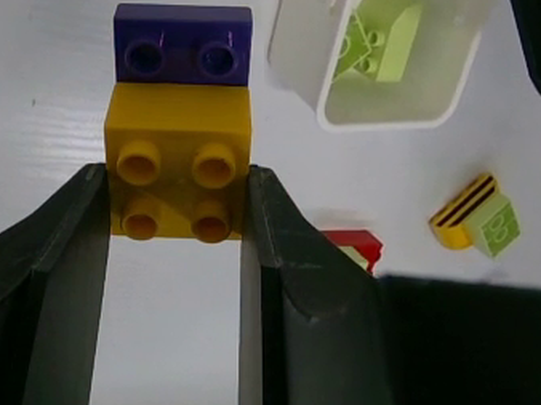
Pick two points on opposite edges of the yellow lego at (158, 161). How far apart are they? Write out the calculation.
Real span: about 3.0 cm
Opposite edges: (106, 160), (247, 165)
Span in pixels = sqrt((247 - 106)^2 + (165 - 160)^2) = 141 px
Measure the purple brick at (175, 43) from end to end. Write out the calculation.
Real span: about 3.1 cm
Opposite edges: (115, 42), (251, 46)
Span in pixels = sqrt((251 - 115)^2 + (46 - 42)^2) = 136 px
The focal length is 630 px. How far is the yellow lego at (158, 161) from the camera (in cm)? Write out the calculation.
Distance = focal length * real span / span in pixels = 630 * 3.0 / 141 = 13.4 cm
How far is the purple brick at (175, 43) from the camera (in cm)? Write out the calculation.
Distance = focal length * real span / span in pixels = 630 * 3.1 / 136 = 14.4 cm
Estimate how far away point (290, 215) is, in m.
0.111
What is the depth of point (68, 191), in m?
0.120
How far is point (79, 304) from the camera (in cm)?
7.1
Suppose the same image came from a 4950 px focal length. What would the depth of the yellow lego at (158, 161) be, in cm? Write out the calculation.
Distance = focal length * real span / span in pixels = 4950 * 3.0 / 141 = 105.3 cm
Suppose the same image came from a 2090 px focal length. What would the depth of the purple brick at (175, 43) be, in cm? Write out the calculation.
Distance = focal length * real span / span in pixels = 2090 * 3.1 / 136 = 47.6 cm
